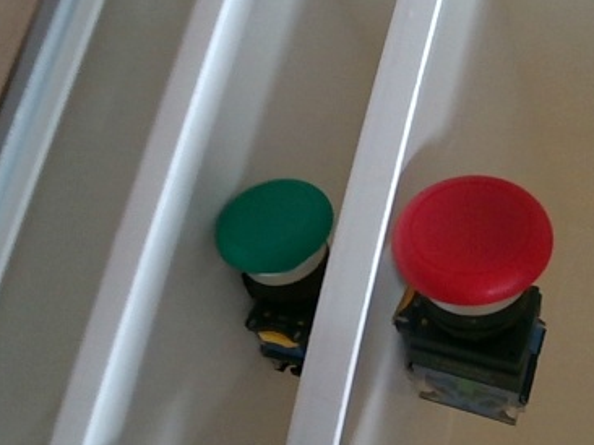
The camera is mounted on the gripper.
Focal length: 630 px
Depth estimate for the green-capped button @ <276, 223>, please. Give it in inches. Number only.
8.3
Depth estimate for the red button @ <471, 242>, please. Give it in inches. Number only.
6.0
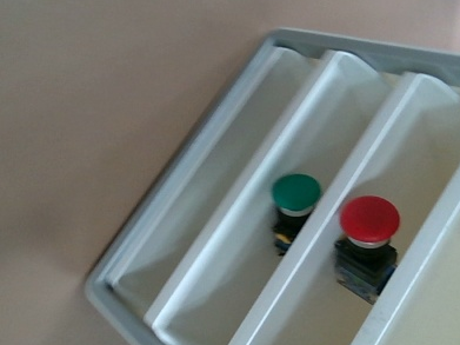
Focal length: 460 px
Depth estimate for the green-capped button @ <298, 190>, please. Give it in inches. Number only.
14.3
Depth estimate for the red button @ <371, 219>, please. Give it in inches. Number only.
11.7
